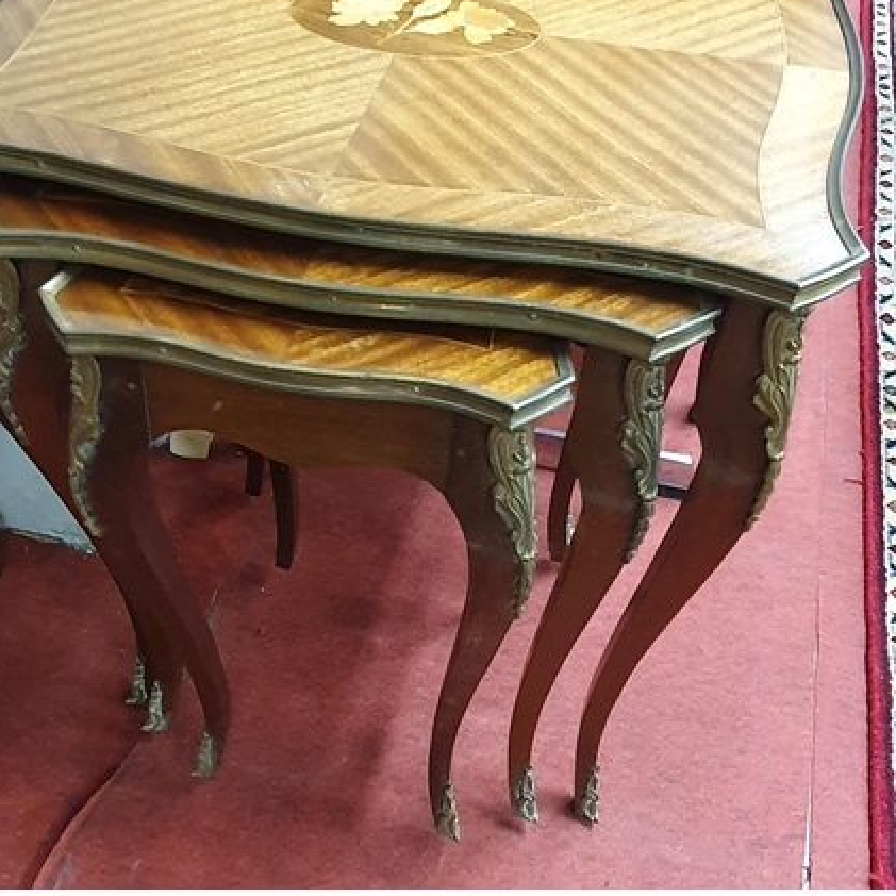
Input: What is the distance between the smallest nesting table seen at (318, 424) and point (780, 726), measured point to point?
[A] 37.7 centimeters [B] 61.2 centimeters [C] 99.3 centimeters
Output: [B]
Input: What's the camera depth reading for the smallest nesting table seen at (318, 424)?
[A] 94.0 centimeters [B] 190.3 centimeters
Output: [A]
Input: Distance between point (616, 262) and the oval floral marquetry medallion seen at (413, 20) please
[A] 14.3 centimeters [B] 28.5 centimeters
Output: [B]
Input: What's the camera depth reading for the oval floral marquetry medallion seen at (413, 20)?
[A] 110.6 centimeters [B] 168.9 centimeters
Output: [A]
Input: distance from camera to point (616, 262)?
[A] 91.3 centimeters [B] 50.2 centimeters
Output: [A]
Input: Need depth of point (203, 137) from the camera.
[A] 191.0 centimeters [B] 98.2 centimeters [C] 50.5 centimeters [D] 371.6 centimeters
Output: [B]
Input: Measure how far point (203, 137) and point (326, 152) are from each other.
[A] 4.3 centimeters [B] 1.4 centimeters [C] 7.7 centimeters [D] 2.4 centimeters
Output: [C]
